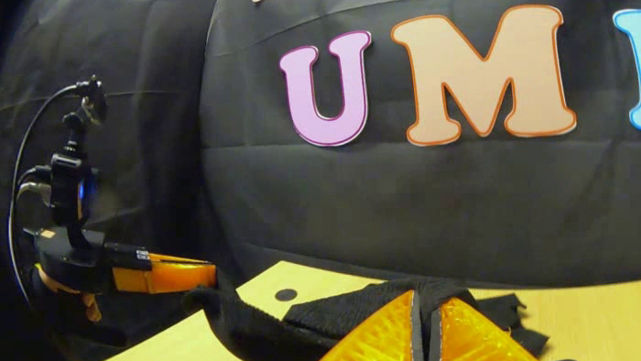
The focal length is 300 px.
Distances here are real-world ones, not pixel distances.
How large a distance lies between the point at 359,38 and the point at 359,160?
326mm

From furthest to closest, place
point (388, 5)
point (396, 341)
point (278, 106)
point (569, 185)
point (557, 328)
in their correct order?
1. point (278, 106)
2. point (388, 5)
3. point (569, 185)
4. point (557, 328)
5. point (396, 341)

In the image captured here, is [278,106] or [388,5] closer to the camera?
[388,5]

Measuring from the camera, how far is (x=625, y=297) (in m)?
0.303

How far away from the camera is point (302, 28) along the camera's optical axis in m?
0.691

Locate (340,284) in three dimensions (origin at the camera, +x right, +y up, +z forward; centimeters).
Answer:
(3.6, -29.1, 71.5)

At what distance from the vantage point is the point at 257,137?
83.1 centimetres

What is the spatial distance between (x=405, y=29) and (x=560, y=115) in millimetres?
397

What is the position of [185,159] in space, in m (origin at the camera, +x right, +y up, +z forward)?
(-0.472, 0.078, 0.956)

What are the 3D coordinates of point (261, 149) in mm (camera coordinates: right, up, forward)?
(-168, 96, 832)

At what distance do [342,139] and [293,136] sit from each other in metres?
0.140

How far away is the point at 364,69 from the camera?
0.640 m

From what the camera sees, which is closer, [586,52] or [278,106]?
[586,52]

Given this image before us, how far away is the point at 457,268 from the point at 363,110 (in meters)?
0.474

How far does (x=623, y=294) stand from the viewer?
31.4 cm

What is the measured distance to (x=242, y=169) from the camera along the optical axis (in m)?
0.894

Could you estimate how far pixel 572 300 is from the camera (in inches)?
14.42

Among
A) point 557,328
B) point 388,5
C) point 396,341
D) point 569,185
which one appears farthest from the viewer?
point 388,5

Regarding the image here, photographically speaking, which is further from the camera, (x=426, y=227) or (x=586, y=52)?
(x=426, y=227)

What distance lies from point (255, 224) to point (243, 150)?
25.4 cm

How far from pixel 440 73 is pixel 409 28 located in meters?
0.140

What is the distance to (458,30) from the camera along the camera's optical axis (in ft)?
1.708

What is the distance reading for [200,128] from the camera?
962mm
